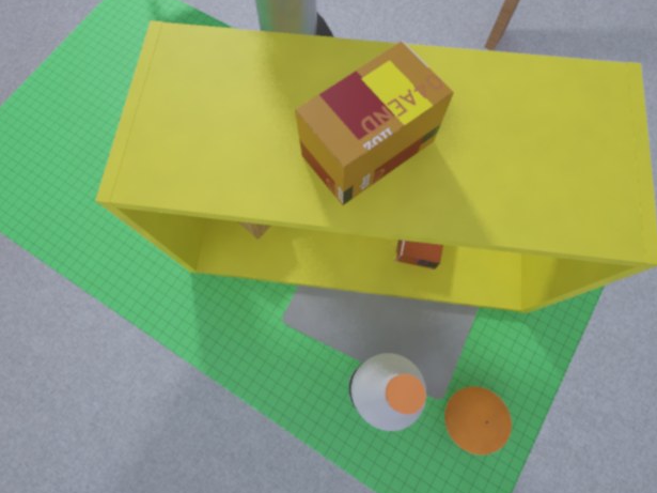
the box near column 372, row 121 depth from viewpoint (centimeters) = 35
the bottle near column 396, row 391 distance from viewpoint (centimeters) = 35
depth of the spot at pixel column 413, row 307 (centimeters) = 67
the spot at pixel column 407, row 266 distance from viewpoint (centimeters) = 67
the spot at pixel column 491, row 216 distance from lens (centimeters) = 41
Distance (the bottle near column 396, row 391, the box near column 372, row 121) (centimeters) = 21
